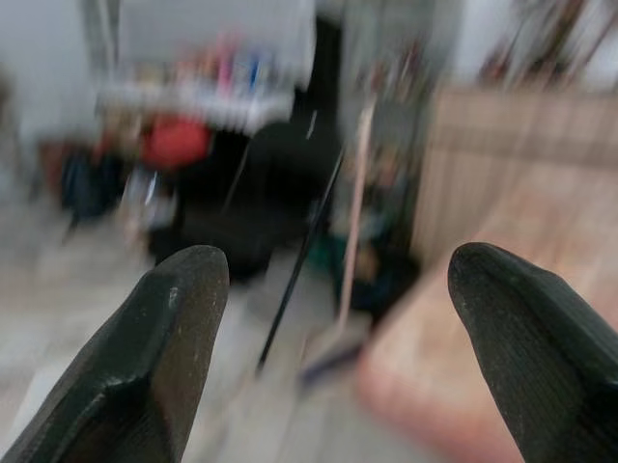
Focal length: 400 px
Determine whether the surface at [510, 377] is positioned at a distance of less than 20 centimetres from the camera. yes
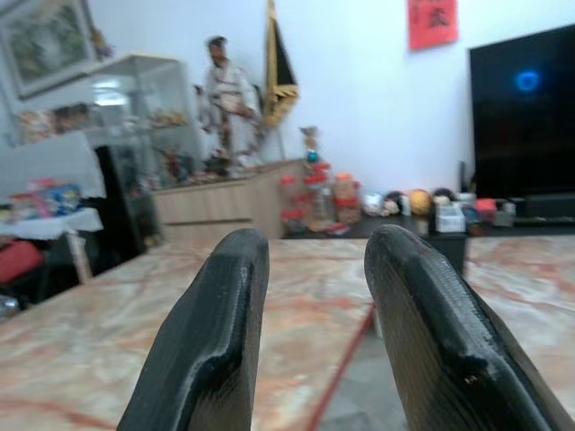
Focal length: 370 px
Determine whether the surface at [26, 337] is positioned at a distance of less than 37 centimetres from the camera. no
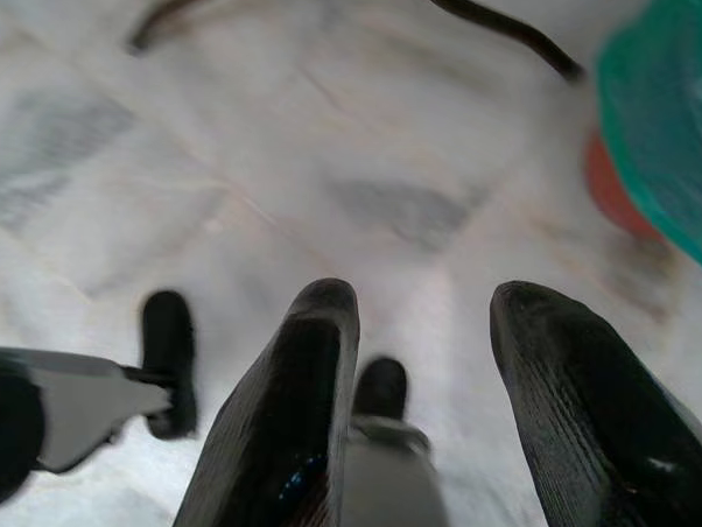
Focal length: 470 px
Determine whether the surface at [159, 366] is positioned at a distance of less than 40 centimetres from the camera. no
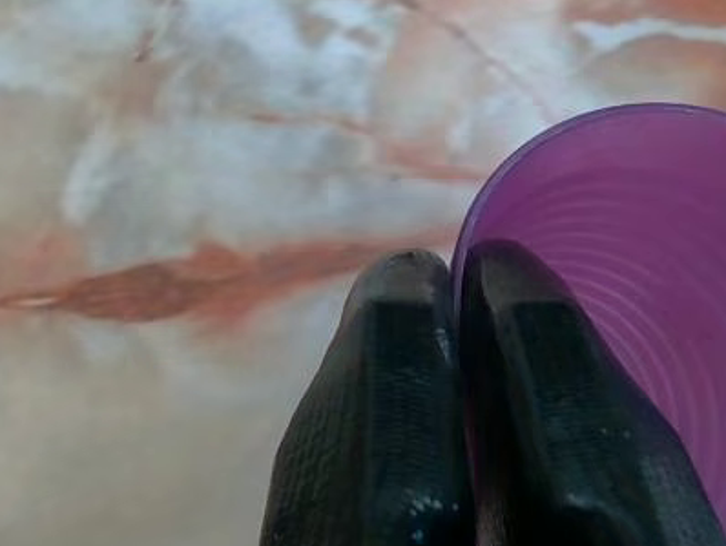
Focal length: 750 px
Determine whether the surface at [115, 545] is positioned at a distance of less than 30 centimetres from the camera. yes
